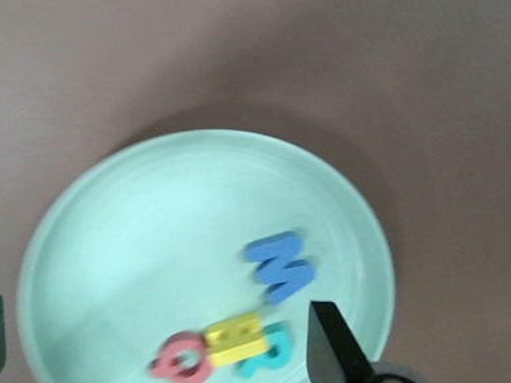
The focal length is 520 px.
Is it a move to the right to line the TCP up with the mint plate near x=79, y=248? Answer yes or no.
no

How far is the mint plate in front of your fingers, counting only the direction they point? A rough figure will do. Answer in a sentence.
The forward distance from the fingertips along the gripper's pointing direction to the mint plate is 11 cm.

